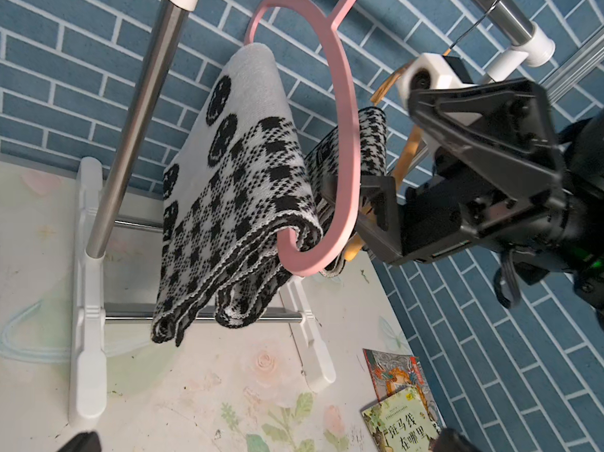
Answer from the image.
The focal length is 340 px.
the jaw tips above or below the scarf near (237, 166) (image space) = Below.
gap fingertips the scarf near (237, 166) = 27 centimetres.
